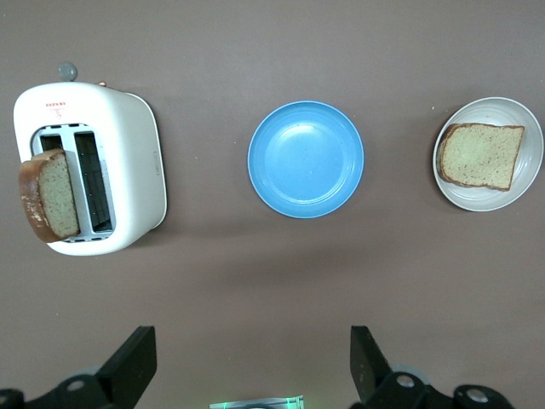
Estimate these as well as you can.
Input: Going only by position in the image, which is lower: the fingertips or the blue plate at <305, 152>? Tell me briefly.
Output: In the image, the fingertips appear lower than the blue plate at <305, 152>.
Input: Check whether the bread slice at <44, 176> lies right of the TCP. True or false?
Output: false
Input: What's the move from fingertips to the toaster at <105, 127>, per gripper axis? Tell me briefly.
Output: Shift 20.2 cm left, 14.1 cm up and 25.6 cm forward.
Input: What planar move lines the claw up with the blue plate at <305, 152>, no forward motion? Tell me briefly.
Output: 6.2 cm right and 12.2 cm up to line up with the blue plate at <305, 152>.
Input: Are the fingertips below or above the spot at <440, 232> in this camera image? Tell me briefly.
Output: In the camera image, the fingertips are below the spot at <440, 232>.
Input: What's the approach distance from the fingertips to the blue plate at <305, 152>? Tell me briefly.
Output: Close to 42.5 cm.
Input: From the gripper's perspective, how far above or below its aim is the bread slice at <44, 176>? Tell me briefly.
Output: Just 7.9 cm up.
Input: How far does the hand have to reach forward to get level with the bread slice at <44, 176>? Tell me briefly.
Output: About 21.4 cm along the axis.
